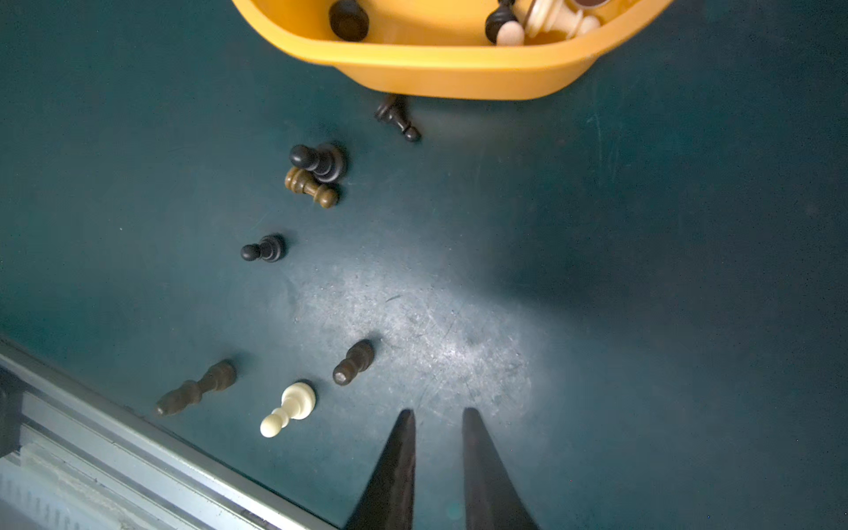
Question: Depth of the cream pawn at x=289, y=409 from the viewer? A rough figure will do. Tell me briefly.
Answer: 19 cm from the camera.

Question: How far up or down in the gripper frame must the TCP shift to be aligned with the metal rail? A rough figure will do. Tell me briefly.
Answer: Go 15 cm down.

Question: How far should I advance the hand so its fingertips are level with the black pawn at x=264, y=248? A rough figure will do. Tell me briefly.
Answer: The black pawn at x=264, y=248: 10 cm.

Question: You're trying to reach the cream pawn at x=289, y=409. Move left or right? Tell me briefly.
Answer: Pretty sure it's left.

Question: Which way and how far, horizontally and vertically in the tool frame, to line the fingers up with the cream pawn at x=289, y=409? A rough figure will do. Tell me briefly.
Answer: The gripper should go 9 cm left and 7 cm down.

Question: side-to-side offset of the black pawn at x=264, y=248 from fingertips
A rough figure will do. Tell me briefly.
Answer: Best guess: 10 cm left.

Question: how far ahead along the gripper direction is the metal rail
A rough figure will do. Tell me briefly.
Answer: Looks like 8 cm.

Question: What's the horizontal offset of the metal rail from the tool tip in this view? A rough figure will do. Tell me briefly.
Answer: I'd say 25 cm left.

